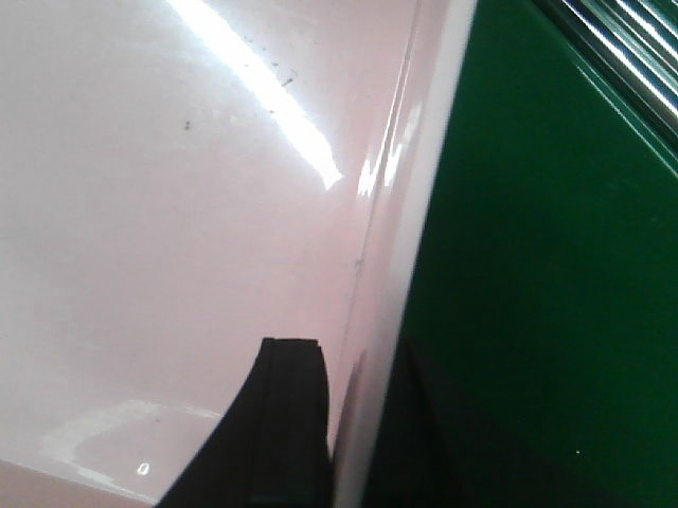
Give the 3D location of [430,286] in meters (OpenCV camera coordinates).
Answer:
(0.056, 0.030, 0.306)

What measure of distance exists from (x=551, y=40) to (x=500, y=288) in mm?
159

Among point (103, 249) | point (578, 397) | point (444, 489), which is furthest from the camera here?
point (578, 397)

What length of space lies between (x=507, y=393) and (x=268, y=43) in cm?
23.1

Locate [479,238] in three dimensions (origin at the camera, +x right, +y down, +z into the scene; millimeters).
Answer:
(87, 2, 315)

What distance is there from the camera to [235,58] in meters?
0.21

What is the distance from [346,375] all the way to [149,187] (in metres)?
0.10

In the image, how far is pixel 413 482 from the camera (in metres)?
0.07

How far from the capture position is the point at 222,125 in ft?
0.67

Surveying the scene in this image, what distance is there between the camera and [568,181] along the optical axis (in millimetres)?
323

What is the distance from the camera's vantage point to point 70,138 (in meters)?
0.20

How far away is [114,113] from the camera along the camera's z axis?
201mm

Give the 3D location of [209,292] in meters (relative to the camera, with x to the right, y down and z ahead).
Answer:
(-0.050, 0.023, 0.207)

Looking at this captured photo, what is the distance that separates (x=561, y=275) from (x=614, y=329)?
0.04m

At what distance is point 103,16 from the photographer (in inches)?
8.17

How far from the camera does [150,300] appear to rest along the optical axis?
204 mm

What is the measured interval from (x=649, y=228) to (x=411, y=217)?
0.24 metres

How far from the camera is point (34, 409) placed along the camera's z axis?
203 mm

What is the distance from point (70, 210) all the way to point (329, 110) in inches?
4.22

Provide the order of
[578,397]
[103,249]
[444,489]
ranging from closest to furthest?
[444,489] < [103,249] < [578,397]

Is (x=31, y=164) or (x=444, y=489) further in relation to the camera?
(x=31, y=164)

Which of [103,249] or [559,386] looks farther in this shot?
[559,386]

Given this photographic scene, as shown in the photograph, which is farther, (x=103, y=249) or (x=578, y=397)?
(x=578, y=397)
